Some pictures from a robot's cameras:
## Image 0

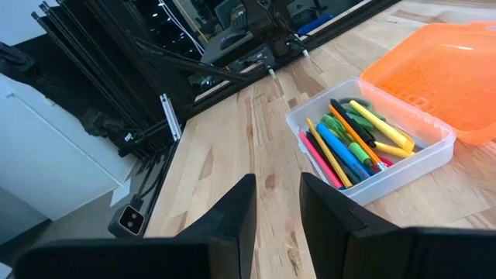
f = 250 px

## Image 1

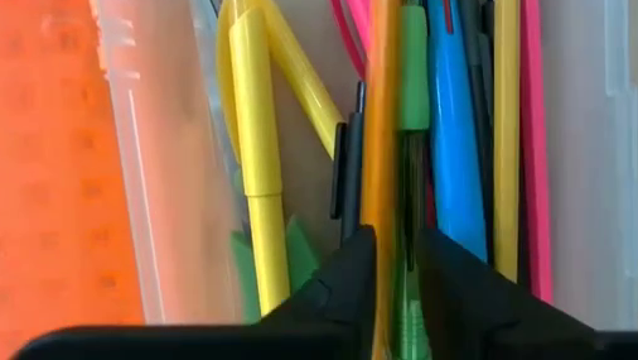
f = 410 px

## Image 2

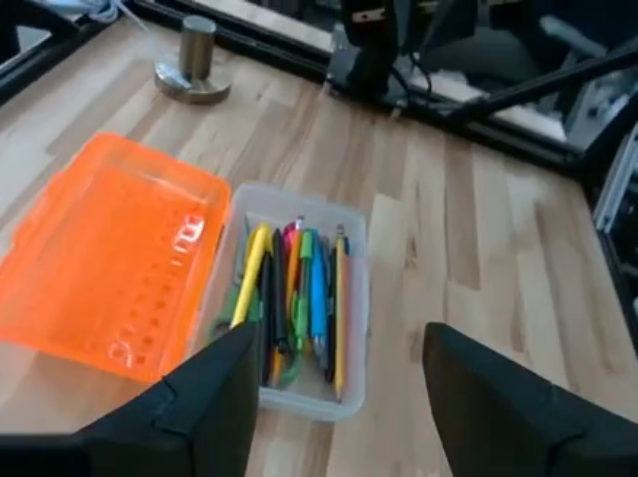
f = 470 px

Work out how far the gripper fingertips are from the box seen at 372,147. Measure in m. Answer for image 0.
Close to 0.237 metres.

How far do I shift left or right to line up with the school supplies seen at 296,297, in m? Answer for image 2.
Roughly 0.019 metres left for the school supplies seen at 296,297.

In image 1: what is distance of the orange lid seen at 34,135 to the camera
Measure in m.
Maybe 0.137 metres.

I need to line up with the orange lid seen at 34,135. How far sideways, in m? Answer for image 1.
Should be 0.122 metres left.

